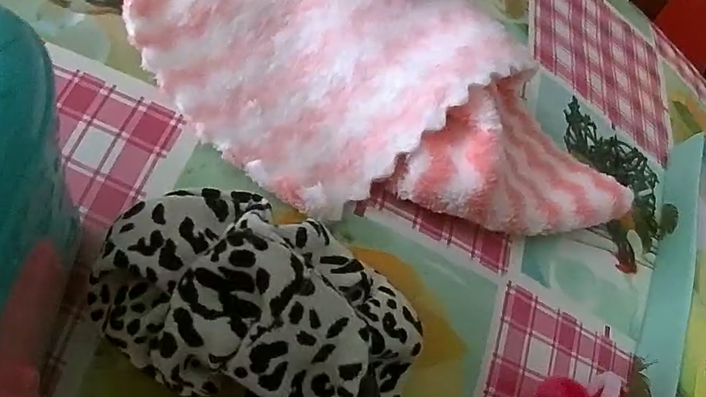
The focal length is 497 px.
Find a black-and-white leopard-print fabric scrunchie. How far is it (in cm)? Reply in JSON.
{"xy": [244, 304], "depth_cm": 9.8}
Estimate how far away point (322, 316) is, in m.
0.101
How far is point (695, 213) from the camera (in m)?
0.185
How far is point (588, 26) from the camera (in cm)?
25.4
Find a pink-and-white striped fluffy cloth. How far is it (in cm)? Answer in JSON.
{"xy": [308, 70], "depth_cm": 15.6}
